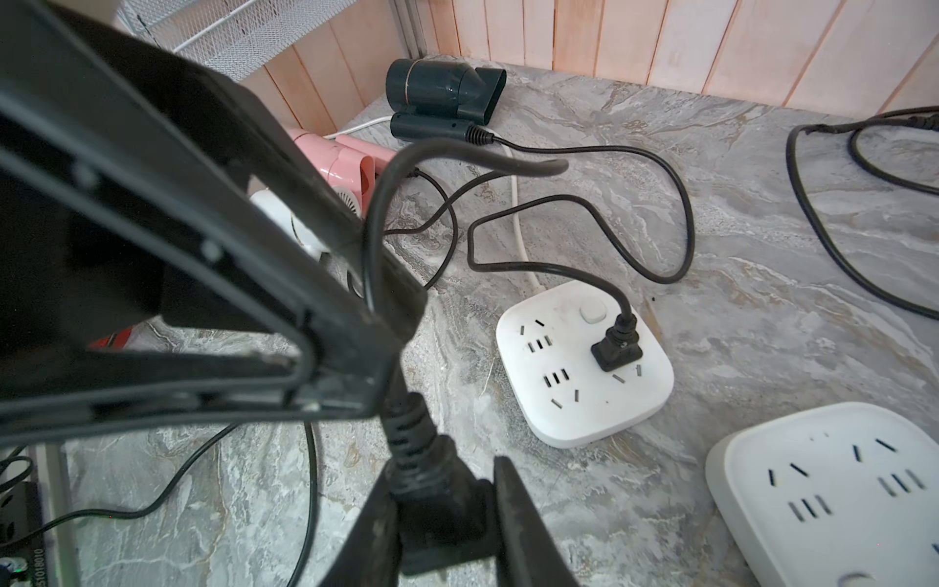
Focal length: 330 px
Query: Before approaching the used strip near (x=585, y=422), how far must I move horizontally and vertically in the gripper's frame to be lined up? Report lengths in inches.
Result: right: 3.2 inches, down: 2.8 inches
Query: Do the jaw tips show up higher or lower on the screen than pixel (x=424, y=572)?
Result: higher
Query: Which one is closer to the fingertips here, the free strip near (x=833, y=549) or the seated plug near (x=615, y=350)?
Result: the seated plug
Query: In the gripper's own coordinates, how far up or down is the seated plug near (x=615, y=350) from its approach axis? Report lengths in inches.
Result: down: 1.3 inches
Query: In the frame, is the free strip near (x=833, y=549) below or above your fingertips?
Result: below
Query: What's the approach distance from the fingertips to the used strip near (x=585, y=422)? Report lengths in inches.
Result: 3.3 inches
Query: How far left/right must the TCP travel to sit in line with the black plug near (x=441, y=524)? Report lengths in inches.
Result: left: 0.1 inches
